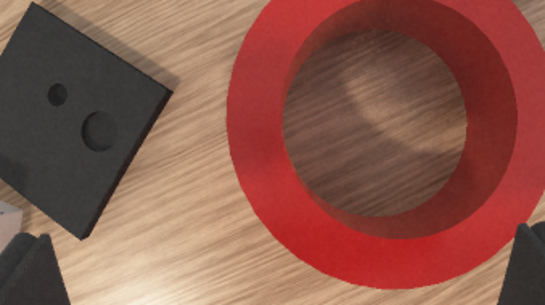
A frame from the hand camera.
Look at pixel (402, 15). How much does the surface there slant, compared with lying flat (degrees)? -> Approx. 90°.
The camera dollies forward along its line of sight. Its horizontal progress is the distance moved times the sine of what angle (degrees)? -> Approx. 3°.
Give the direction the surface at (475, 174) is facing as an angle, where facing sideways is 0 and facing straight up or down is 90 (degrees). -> Approx. 0°.
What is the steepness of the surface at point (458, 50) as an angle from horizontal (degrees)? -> Approx. 90°.
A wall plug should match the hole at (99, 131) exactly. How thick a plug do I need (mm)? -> Approx. 16 millimeters.
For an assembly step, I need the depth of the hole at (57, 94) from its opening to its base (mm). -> Approx. 6 millimeters.
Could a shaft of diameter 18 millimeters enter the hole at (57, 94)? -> No.
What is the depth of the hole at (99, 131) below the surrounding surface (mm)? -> Approx. 4 millimeters.
